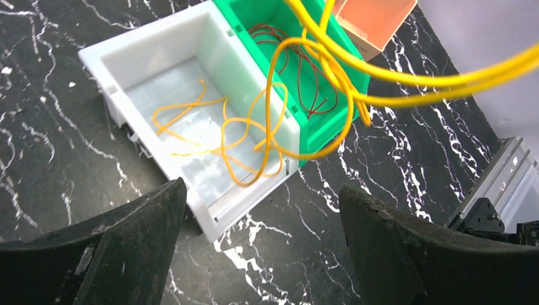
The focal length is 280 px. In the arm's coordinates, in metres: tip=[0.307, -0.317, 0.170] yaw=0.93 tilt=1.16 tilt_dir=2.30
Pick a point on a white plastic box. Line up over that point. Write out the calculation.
White plastic box: at (149, 65)
Going straight down, the gripper lands at: (202, 204)
Gap right in the picture: about -0.065 m
Gap up in the picture: about 0.125 m
Picture right, in the arm's axes = (cos(yaw), sin(yaw)) = (cos(0.93), sin(0.93)) = (0.598, 0.802)
Picture up, in the arm's axes = (-sin(yaw), cos(yaw)) = (-0.802, 0.598)
Move = gap right * picture right + gap up * picture up = -0.065 * (0.598, 0.802) + 0.125 * (-0.802, 0.598) = (-0.139, 0.023) m
Goal = tip + move = (0.307, -0.317) + (-0.139, 0.023) = (0.168, -0.294) m
Length of the move = sqrt((-0.139)^2 + 0.023^2) = 0.141 m
Lined up to begin with (within 0.02 m)? 0.141 >= 0.02, so no
